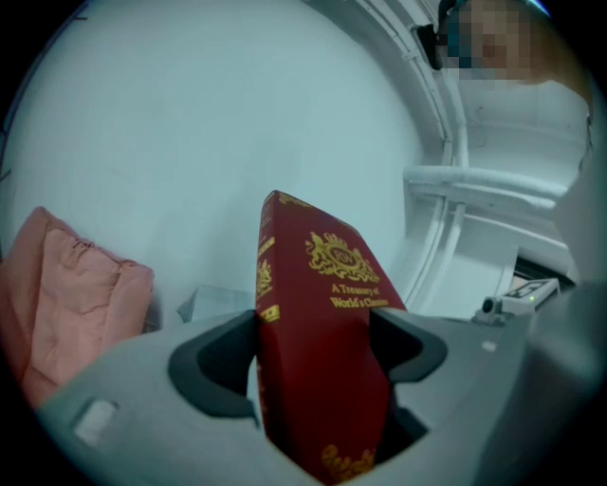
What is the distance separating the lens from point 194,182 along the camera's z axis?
0.44 meters

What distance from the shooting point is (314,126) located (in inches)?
23.54

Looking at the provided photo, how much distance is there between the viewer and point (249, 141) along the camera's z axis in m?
0.49

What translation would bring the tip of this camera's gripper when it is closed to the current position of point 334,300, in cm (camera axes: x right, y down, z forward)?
(1.2, -1.0, -0.8)

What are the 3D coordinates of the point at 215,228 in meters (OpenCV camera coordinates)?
(-0.382, -0.059, 0.528)

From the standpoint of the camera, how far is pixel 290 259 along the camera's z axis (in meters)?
0.11

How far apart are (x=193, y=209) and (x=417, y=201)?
1.95 m

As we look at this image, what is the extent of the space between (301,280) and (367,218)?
3.290 feet

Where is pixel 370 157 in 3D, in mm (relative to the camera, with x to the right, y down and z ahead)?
(418, -577, 836)

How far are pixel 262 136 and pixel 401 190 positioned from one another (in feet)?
4.03

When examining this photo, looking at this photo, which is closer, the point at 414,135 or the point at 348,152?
the point at 348,152

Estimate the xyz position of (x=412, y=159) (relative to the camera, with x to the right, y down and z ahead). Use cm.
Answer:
(102.6, -81.8, 111.3)

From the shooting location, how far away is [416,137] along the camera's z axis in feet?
3.54

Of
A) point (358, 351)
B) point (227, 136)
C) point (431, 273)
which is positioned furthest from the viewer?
point (431, 273)

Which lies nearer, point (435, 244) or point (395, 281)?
point (435, 244)

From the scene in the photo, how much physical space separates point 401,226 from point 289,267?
5.051ft

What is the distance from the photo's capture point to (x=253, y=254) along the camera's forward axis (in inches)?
25.46

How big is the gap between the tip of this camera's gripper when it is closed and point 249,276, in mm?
641

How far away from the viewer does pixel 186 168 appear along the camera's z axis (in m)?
0.40

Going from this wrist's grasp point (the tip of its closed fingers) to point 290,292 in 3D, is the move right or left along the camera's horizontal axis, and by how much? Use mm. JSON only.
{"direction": "left", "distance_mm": 20}

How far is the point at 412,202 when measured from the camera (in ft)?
4.25

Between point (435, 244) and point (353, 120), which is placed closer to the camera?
point (353, 120)

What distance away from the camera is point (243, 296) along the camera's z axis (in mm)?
646

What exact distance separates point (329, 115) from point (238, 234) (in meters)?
0.77

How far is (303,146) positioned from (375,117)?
0.67m

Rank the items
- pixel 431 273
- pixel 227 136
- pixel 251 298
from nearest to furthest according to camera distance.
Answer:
pixel 227 136 → pixel 251 298 → pixel 431 273

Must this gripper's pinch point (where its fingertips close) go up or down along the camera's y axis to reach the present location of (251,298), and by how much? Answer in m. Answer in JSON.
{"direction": "down", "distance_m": 0.230}
